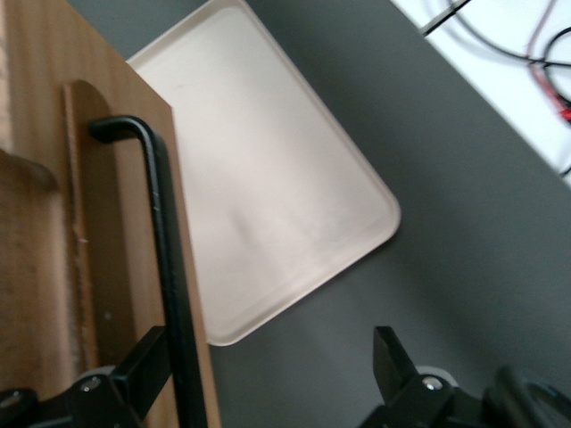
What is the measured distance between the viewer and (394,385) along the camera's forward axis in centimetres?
10.7

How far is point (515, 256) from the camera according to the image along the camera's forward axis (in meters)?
0.368

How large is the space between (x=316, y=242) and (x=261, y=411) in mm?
199

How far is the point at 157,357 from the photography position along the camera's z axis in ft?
0.416

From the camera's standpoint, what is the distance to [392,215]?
391 mm

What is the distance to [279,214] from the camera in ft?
1.344

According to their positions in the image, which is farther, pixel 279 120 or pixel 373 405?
pixel 279 120

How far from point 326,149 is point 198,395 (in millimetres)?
326

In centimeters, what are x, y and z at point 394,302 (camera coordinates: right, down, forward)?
(11.6, 9.8, 37.9)

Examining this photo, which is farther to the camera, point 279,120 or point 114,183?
point 279,120

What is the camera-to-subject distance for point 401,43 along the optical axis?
418 mm

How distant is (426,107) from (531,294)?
9.28 inches

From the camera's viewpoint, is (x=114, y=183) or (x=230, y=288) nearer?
(x=114, y=183)

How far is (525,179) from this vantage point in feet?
1.237

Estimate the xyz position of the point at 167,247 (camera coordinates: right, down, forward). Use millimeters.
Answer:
(-49, 13, 137)

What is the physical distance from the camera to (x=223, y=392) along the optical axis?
39.2cm

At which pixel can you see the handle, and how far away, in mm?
(165, 241), 137 mm

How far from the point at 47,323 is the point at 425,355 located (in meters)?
0.354
